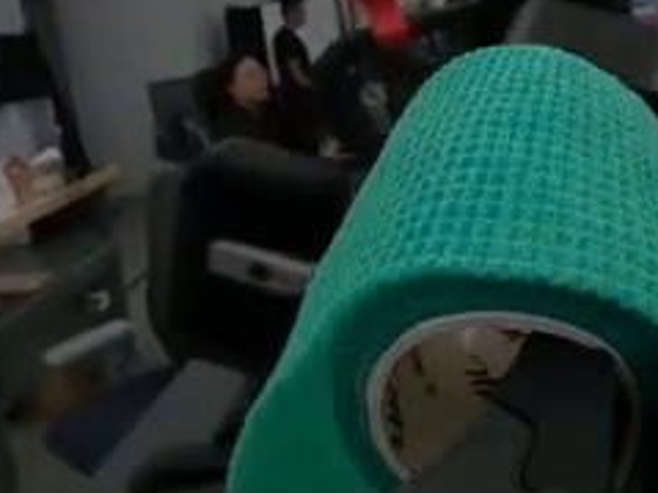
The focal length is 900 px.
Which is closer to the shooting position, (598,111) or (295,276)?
(598,111)

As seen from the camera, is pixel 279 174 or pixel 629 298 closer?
pixel 629 298

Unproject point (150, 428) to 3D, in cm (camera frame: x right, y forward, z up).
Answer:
(-22.9, 128.7, -24.1)

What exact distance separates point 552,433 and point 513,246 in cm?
2.7

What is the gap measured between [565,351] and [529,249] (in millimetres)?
12

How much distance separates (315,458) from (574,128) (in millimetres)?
50

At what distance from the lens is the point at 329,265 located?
0.11 m

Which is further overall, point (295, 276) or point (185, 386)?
point (185, 386)

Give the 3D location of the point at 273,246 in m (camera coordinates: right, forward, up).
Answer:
(-0.014, 0.250, 0.000)

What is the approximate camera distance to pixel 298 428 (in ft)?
0.34

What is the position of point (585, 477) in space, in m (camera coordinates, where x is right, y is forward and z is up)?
(0.018, 0.061, -0.016)

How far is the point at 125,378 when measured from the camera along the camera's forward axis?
111.78 inches

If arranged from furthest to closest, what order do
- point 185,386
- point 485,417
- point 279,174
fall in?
point 185,386 → point 279,174 → point 485,417

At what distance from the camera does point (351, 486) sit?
0.10 metres

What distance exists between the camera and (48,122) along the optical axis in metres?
3.35

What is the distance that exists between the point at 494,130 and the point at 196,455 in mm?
1115

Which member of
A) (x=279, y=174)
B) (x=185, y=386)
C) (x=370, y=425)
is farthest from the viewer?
(x=185, y=386)

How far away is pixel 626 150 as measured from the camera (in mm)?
109

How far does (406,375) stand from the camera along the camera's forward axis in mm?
96

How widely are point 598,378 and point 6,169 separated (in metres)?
3.12

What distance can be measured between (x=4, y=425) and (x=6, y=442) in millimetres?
50

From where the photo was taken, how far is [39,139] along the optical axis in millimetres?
3256

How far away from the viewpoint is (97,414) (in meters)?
2.55
